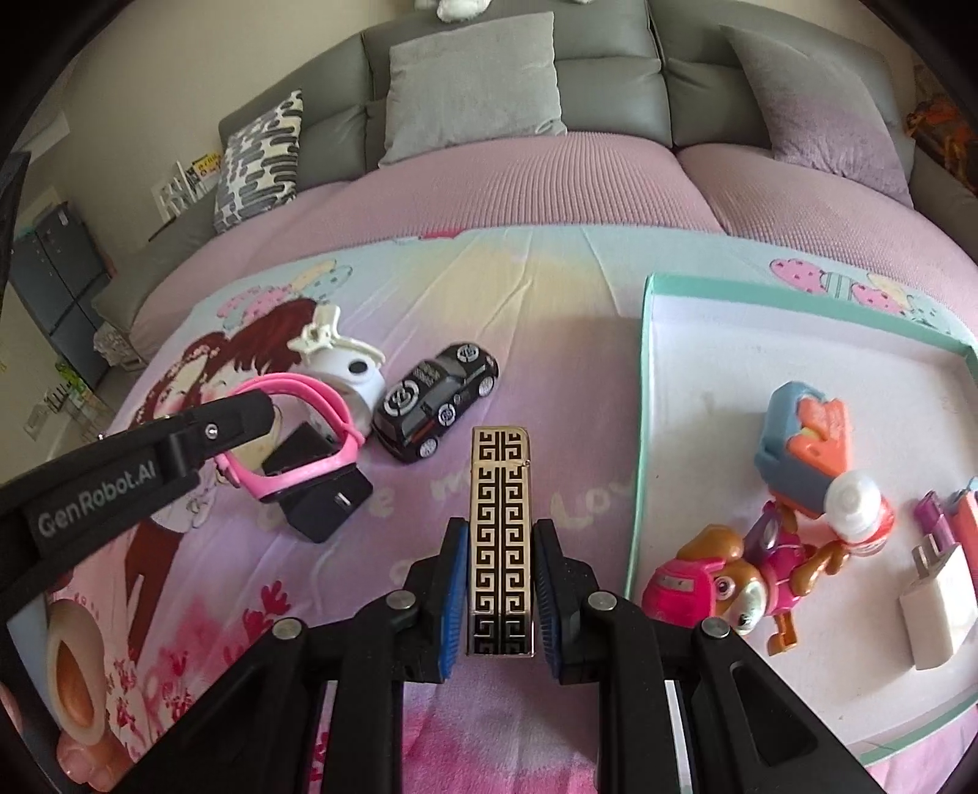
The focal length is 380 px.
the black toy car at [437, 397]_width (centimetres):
3.4
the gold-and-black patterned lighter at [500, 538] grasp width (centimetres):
1.8
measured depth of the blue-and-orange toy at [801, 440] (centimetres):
9.7
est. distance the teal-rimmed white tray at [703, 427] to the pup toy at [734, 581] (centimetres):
8.3
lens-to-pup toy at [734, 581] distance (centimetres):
8.9
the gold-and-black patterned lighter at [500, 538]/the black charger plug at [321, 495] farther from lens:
black charger plug
